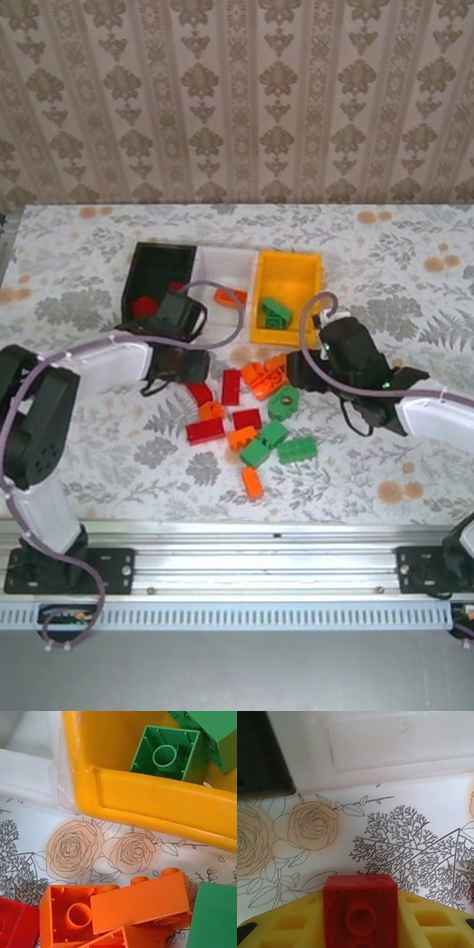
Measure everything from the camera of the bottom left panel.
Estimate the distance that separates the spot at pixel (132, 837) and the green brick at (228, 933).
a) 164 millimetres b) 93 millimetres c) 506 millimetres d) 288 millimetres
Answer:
b) 93 millimetres
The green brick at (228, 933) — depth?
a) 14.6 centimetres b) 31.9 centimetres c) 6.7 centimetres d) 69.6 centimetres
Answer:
a) 14.6 centimetres
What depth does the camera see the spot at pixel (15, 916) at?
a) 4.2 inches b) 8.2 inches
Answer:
b) 8.2 inches
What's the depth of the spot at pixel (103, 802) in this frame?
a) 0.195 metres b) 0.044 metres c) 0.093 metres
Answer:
a) 0.195 metres
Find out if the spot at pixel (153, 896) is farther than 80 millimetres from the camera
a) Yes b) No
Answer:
a) Yes
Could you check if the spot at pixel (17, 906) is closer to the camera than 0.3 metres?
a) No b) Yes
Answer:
b) Yes
